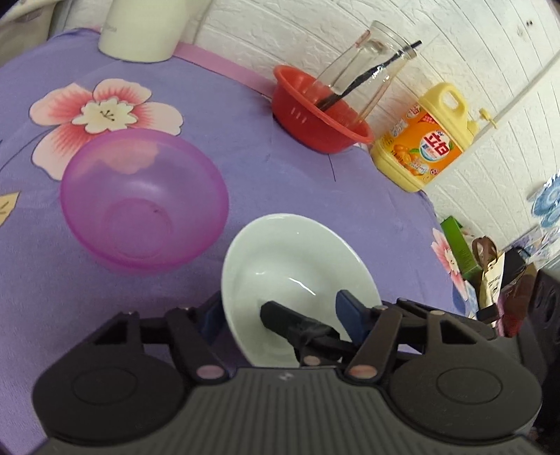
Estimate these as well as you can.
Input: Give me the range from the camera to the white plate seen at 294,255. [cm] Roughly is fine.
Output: About 18 centimetres.
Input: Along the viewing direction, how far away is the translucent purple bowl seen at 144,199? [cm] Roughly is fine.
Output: It's roughly 16 centimetres from the lens.
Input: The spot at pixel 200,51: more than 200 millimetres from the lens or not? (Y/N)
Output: Y.
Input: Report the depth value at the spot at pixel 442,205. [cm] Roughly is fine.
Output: I'd say 72 centimetres.
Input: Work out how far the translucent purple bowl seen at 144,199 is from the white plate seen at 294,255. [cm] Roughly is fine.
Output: About 11 centimetres.
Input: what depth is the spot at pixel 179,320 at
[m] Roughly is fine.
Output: Around 0.09 metres.
